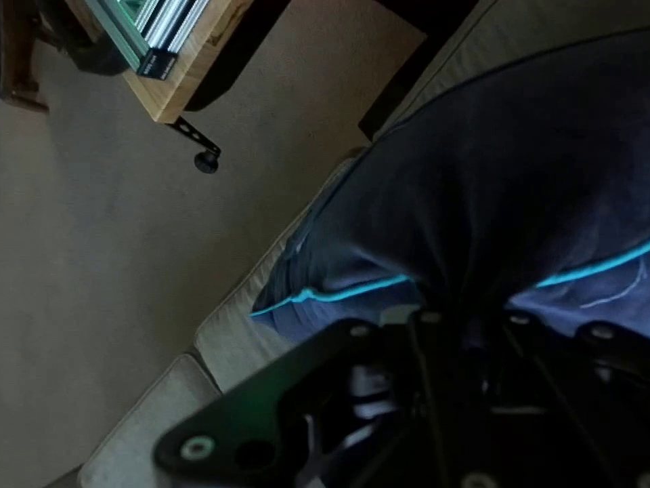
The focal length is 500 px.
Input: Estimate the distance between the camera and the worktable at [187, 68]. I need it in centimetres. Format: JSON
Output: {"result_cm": 60}
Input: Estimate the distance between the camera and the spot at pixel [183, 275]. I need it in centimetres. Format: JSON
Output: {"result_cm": 181}
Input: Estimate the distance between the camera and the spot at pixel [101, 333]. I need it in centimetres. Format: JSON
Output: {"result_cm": 215}
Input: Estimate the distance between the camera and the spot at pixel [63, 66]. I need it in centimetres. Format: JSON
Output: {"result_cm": 204}
